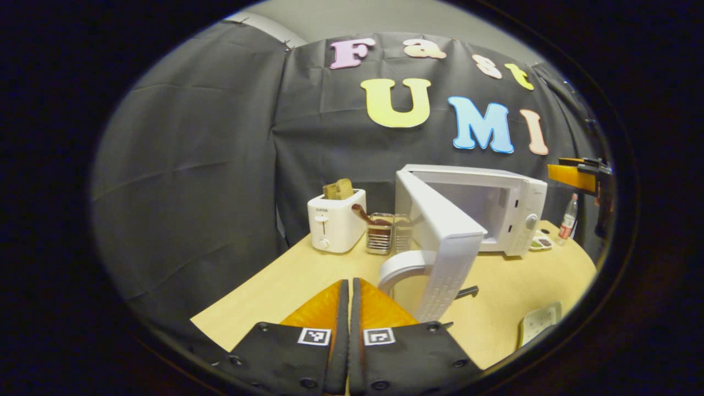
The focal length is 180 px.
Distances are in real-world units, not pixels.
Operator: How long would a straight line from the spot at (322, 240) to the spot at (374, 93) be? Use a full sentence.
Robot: The vector from the spot at (322, 240) to the spot at (374, 93) has a length of 0.777 m.
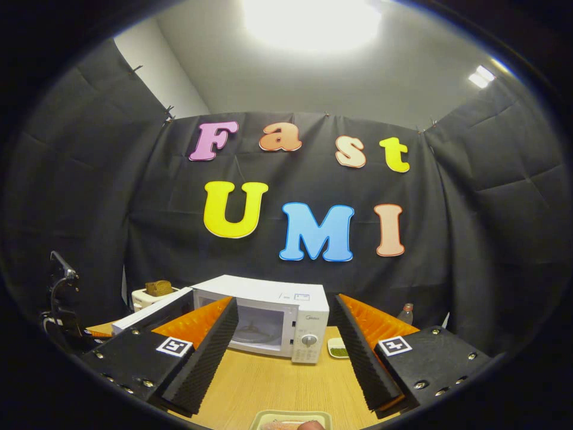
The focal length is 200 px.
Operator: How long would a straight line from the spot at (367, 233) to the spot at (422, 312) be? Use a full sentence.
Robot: The vector from the spot at (367, 233) to the spot at (422, 312) has a length of 0.587 m.
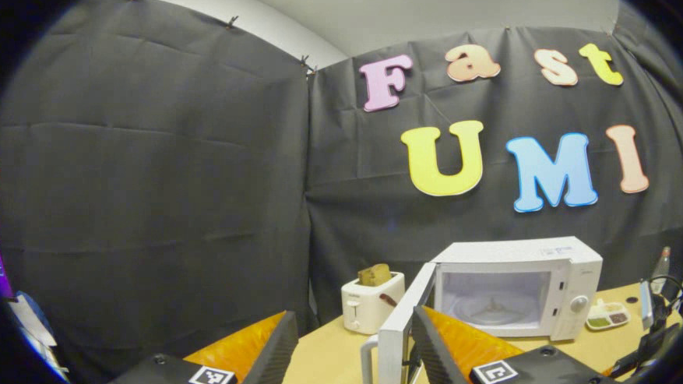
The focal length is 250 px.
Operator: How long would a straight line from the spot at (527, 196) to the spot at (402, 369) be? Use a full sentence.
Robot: The vector from the spot at (527, 196) to the spot at (402, 369) has a length of 0.816 m.
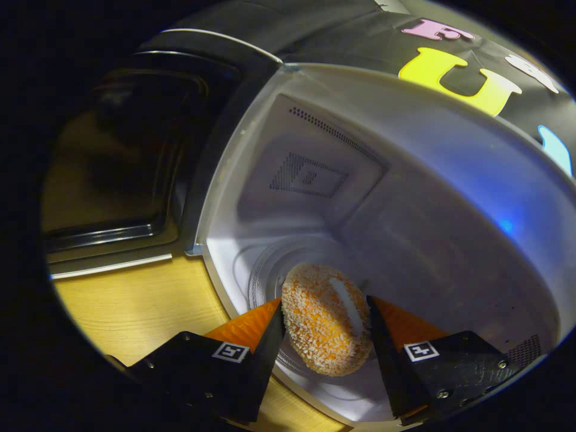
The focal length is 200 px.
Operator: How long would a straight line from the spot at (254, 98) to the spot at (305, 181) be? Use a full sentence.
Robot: The vector from the spot at (254, 98) to the spot at (305, 181) has a length of 0.129 m.
